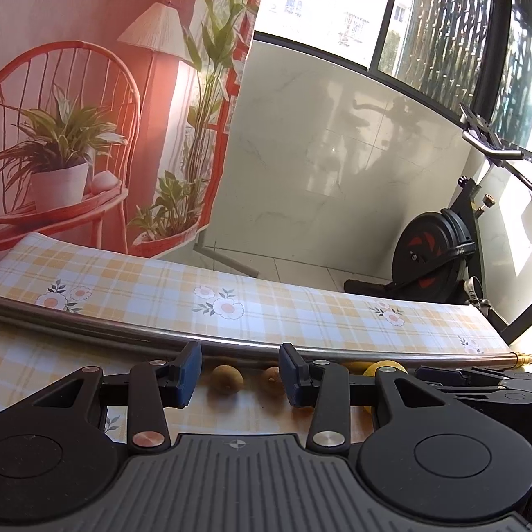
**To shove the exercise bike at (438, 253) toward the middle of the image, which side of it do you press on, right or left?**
Right

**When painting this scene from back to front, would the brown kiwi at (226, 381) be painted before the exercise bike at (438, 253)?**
No

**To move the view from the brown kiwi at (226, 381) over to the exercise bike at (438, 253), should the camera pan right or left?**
Right

